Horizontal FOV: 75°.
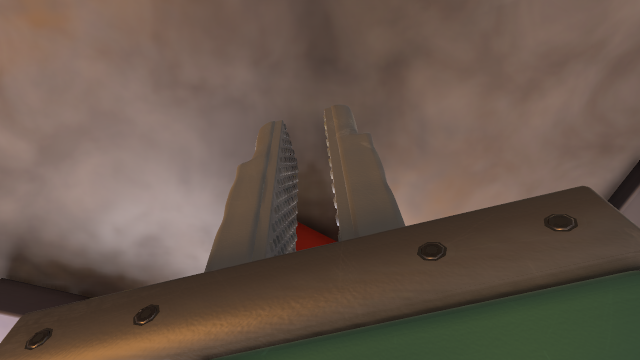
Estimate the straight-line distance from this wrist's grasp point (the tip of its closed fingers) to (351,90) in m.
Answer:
0.037

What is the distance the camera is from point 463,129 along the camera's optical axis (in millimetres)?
216

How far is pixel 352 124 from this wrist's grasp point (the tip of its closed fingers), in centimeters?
3.2

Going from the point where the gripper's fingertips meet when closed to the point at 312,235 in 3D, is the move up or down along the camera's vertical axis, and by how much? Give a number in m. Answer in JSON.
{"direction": "down", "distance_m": 0.050}

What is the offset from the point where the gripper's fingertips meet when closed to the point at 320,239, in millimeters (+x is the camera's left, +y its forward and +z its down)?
(-5, 52, 52)

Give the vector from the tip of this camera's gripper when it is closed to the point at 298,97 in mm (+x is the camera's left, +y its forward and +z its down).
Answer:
(6, 20, -22)

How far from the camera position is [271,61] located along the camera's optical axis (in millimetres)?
196

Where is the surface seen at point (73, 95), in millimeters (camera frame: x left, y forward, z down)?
(119, 200, -41)

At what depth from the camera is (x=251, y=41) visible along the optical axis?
191 mm

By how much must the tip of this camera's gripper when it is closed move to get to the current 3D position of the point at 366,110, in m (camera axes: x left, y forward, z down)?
(-0.028, 0.024, -0.016)

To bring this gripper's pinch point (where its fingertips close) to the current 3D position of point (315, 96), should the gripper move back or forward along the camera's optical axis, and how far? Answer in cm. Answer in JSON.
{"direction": "forward", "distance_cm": 2.0}

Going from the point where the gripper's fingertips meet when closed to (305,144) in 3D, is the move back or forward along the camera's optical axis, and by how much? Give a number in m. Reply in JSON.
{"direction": "forward", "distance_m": 0.032}

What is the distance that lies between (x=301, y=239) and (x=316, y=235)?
0.015 meters

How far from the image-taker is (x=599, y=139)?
0.221 m

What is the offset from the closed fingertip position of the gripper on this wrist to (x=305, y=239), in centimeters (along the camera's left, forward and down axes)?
(0.4, 4.3, 5.1)

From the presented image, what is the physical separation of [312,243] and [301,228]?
1.1cm

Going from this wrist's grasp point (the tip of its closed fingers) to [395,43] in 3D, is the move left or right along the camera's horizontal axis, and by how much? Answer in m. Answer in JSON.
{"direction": "right", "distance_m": 0.040}

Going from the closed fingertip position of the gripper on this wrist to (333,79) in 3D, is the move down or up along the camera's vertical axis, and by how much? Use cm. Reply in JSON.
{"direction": "up", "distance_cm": 3.0}

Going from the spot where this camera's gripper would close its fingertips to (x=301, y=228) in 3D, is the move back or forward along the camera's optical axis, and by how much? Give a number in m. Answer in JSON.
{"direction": "forward", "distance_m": 0.049}
